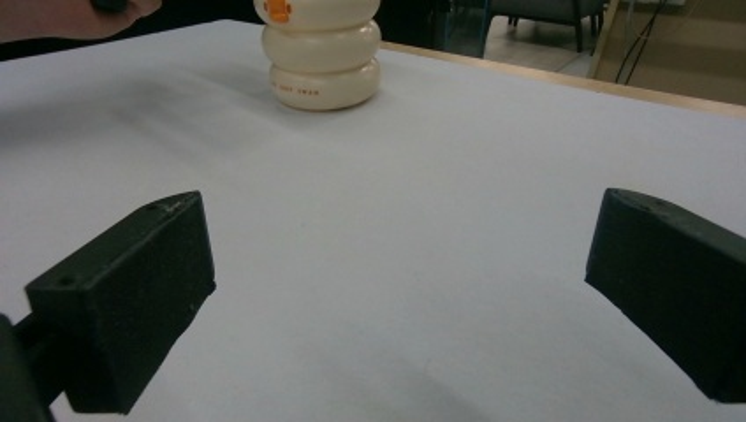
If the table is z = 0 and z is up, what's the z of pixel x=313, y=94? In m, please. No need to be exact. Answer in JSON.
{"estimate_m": 0.02}
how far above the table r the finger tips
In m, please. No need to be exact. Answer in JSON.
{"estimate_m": 0.06}
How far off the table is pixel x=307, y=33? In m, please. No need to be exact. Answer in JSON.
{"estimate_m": 0.06}
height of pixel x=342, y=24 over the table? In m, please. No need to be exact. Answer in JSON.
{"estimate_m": 0.07}
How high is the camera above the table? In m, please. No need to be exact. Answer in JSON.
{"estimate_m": 0.13}
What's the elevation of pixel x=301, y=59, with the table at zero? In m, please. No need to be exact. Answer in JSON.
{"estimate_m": 0.05}
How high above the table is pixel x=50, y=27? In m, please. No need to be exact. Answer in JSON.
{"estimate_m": 0.07}
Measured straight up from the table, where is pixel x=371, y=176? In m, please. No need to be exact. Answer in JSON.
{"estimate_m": 0.00}
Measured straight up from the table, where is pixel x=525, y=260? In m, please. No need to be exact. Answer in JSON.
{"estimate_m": 0.00}
